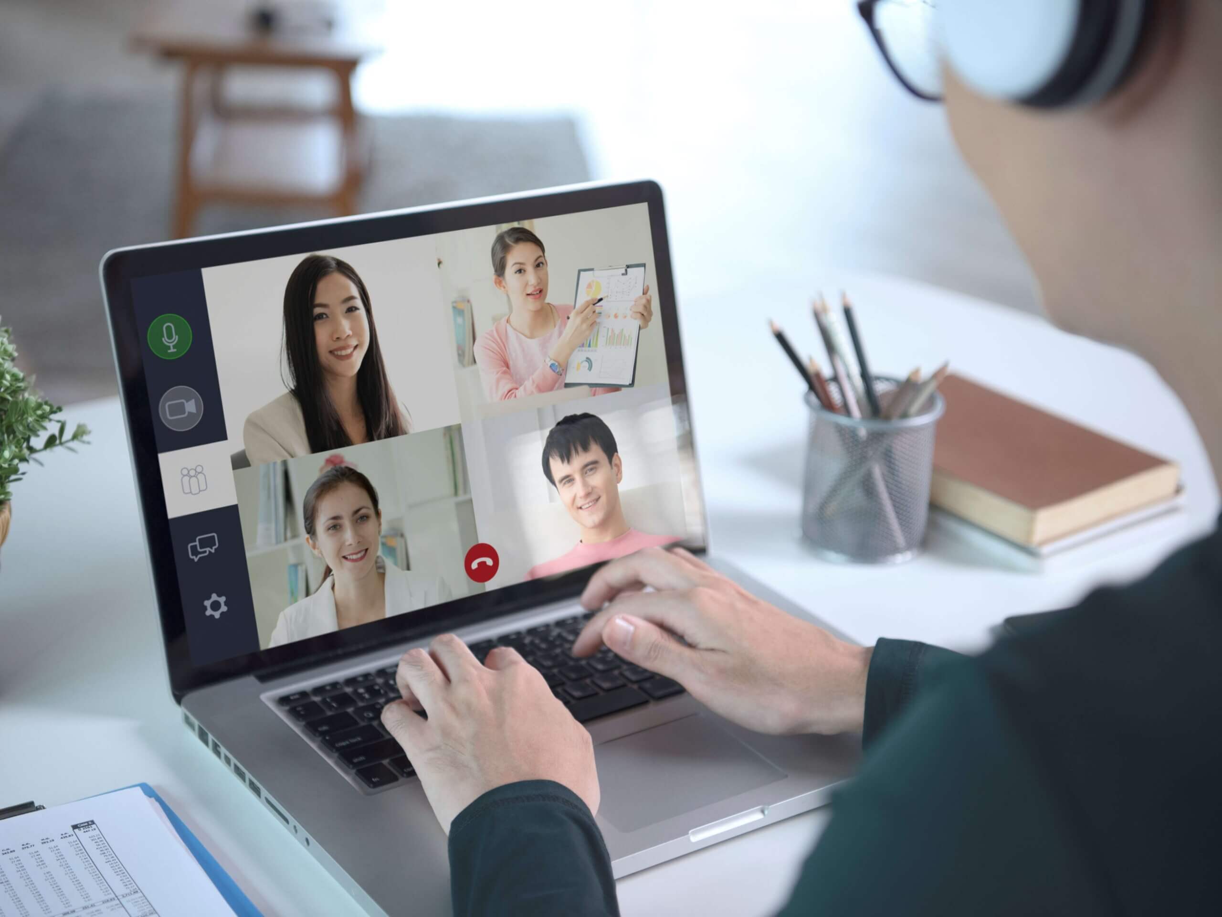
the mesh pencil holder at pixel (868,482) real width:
7.5 cm
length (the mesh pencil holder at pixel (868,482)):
11.3 cm
